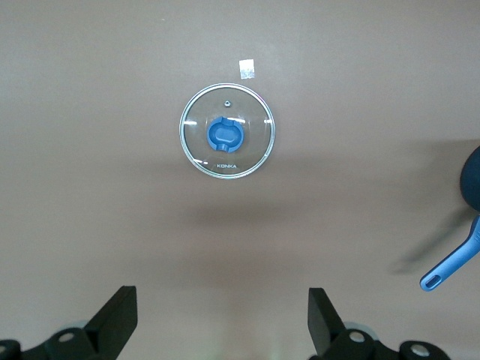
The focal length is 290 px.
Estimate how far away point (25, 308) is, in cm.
63.3
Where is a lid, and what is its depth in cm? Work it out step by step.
Location: (228, 130)
Opposite edges: (227, 83), (227, 178)
Span in the image = 178 − 83 = 95 px
Physical span ≈ 16.9 cm
Depth = focal length × physical span / span in the image = 290 × 16.9 / 95 = 51.6 cm
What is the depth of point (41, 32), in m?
0.48
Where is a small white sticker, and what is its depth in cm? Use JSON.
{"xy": [247, 69], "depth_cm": 49.9}
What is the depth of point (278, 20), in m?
0.48
